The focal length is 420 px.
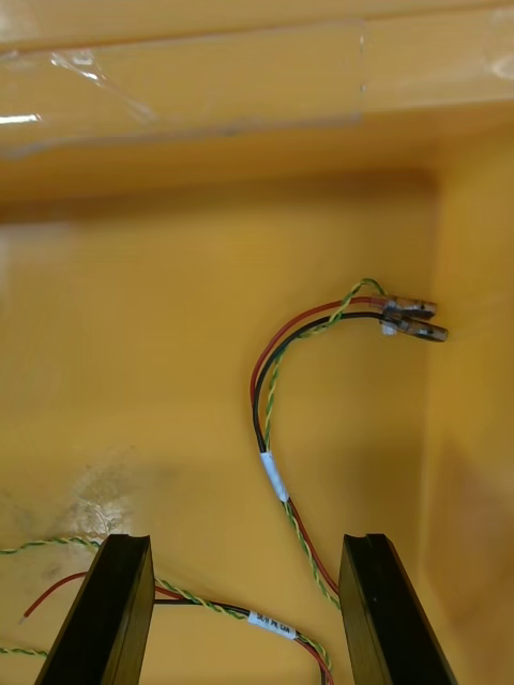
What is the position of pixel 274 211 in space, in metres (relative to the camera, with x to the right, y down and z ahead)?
(0.009, -0.044, 0.143)

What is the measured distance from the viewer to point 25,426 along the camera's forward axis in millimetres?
166

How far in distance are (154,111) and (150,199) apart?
6.8 cm

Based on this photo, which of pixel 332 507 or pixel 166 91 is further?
pixel 332 507

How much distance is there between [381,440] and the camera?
165mm

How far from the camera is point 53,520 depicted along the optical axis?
17.8 cm

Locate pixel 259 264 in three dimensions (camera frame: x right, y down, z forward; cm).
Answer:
(0.4, -2.7, 14.8)

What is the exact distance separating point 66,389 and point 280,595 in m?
0.129

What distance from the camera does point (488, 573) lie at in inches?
5.07

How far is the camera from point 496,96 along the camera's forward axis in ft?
0.243

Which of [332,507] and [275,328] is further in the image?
[332,507]

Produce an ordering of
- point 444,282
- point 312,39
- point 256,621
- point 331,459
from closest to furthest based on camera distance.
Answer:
point 312,39 → point 444,282 → point 331,459 → point 256,621

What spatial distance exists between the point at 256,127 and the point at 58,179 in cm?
6.1

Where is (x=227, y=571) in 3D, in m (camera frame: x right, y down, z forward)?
(-0.009, 0.100, 0.184)

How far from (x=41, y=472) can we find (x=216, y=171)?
13.7cm

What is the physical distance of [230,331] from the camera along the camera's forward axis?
15.4 centimetres

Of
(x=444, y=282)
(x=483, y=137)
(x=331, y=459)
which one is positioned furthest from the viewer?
(x=331, y=459)

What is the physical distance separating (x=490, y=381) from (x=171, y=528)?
13.5 cm

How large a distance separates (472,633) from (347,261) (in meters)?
0.133

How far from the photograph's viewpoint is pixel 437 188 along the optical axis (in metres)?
0.139

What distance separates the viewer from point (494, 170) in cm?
11.0

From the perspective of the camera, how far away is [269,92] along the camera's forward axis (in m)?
0.075

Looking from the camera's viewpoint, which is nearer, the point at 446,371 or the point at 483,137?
the point at 483,137
